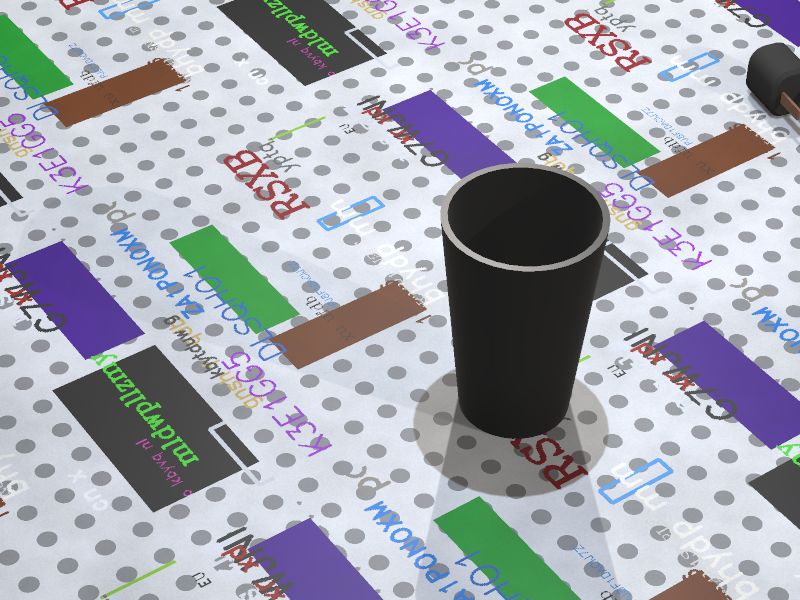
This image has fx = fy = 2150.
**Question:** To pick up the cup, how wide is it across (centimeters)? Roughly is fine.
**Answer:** 6 centimetres

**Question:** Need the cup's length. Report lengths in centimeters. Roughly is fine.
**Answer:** 12 centimetres

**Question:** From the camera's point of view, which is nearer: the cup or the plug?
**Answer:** the cup

